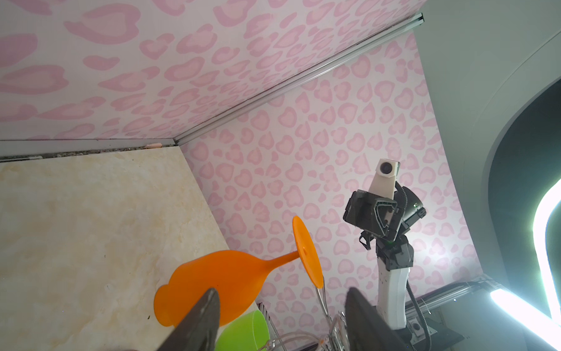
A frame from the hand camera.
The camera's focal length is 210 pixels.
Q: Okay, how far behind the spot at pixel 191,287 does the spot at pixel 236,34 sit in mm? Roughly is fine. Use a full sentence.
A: The extra depth of the spot at pixel 236,34 over the spot at pixel 191,287 is 111mm.
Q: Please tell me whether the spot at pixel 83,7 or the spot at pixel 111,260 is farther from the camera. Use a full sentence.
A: In this photo, of the spot at pixel 83,7 and the spot at pixel 111,260, the more distant one is the spot at pixel 111,260.
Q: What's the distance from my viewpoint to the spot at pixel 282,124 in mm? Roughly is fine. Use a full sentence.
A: Measured from the camera, the spot at pixel 282,124 is 814mm away.
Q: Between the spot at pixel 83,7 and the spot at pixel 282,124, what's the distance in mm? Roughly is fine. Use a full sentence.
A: The actual distance between the spot at pixel 83,7 and the spot at pixel 282,124 is close to 651mm.
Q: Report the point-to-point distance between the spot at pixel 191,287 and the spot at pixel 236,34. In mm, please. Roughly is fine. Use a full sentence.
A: The segment joining the spot at pixel 191,287 and the spot at pixel 236,34 has a length of 359mm.
